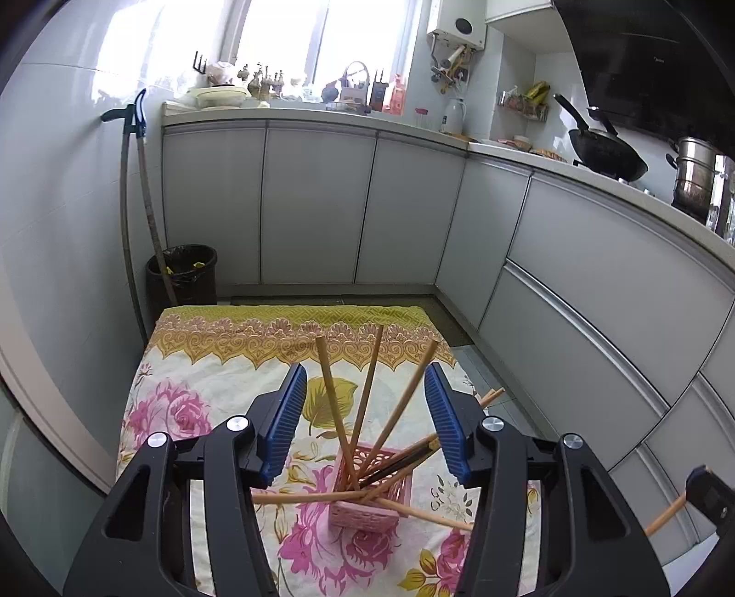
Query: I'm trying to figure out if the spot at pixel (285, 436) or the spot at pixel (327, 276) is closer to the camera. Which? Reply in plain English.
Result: The spot at pixel (285, 436), it seems.
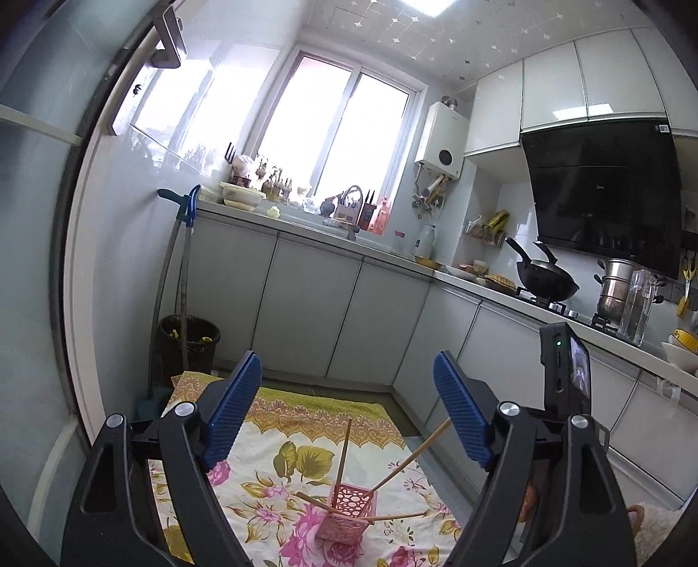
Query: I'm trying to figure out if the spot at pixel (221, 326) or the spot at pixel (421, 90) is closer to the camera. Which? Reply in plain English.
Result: The spot at pixel (221, 326), it seems.
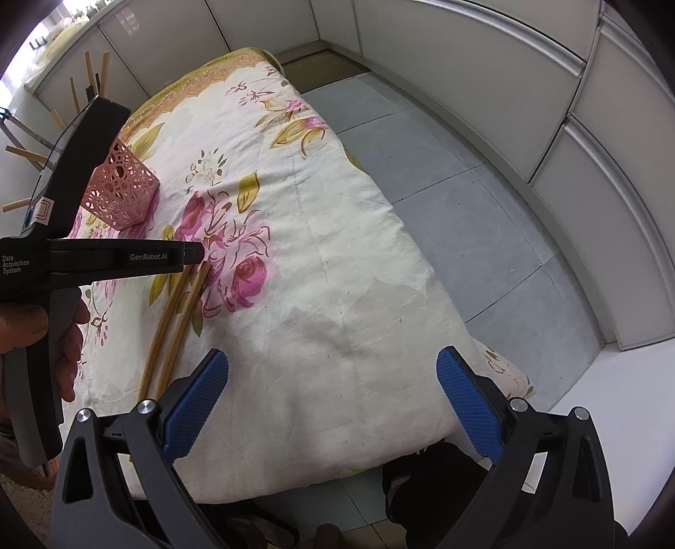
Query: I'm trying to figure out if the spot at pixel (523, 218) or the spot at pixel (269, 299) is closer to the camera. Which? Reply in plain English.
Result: The spot at pixel (269, 299), it seems.
